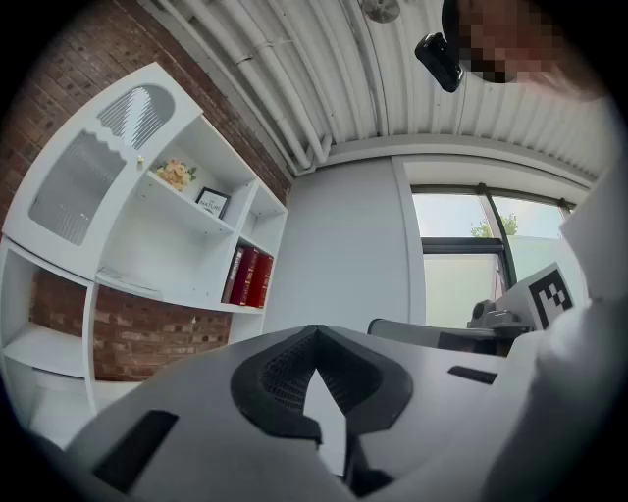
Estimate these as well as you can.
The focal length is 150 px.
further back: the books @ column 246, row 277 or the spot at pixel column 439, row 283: spot at pixel column 439, row 283
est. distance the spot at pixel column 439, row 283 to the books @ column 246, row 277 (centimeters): 132
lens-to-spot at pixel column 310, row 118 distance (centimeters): 113
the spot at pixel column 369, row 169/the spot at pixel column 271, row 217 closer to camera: spot at pixel column 271, row 217
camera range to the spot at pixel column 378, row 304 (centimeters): 83
